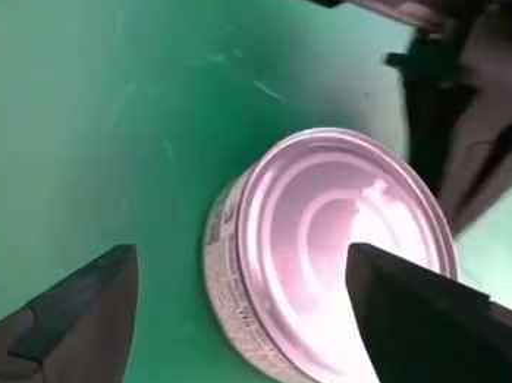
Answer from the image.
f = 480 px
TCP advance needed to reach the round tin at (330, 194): 50 millimetres
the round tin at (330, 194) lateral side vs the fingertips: right
